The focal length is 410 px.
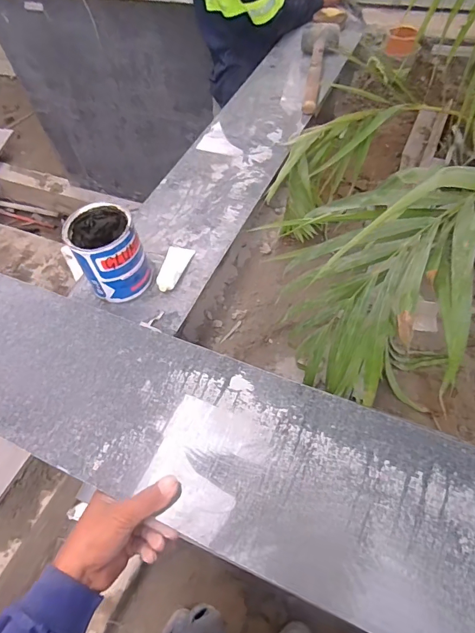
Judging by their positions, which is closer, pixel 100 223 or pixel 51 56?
pixel 100 223

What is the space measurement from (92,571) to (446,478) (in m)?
0.382

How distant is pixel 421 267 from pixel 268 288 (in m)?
0.365

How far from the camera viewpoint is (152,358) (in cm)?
55.7

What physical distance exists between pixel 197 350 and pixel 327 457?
8.57 inches

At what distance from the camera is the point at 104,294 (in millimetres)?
658

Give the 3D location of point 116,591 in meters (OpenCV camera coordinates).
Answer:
(-0.372, 0.848, 1.232)

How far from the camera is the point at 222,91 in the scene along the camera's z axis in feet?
4.317

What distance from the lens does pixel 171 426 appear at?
0.497 metres

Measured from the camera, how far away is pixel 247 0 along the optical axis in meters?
1.070

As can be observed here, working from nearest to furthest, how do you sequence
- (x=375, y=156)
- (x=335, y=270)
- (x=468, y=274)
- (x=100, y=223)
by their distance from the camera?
(x=468, y=274) < (x=335, y=270) < (x=100, y=223) < (x=375, y=156)

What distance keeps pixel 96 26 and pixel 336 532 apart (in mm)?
1845

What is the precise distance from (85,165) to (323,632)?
227.1 cm

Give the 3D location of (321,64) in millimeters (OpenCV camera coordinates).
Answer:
(204, -607, 1007)

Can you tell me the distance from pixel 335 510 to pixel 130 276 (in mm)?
433

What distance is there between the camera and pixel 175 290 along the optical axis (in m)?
0.672

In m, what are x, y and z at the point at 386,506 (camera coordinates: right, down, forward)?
(0.158, 0.201, 0.425)

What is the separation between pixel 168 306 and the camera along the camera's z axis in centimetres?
65.3

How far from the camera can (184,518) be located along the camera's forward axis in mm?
435

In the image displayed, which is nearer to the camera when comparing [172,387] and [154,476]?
[154,476]

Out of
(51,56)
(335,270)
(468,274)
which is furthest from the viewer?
(51,56)

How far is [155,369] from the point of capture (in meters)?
0.547

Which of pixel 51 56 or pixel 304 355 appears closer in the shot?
pixel 304 355
